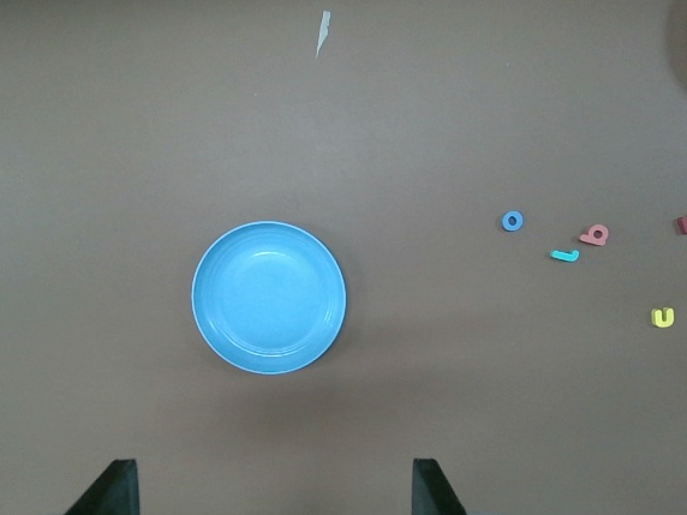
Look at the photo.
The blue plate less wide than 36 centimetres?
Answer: Yes.
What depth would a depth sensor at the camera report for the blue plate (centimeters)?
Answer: 60.8 centimetres.
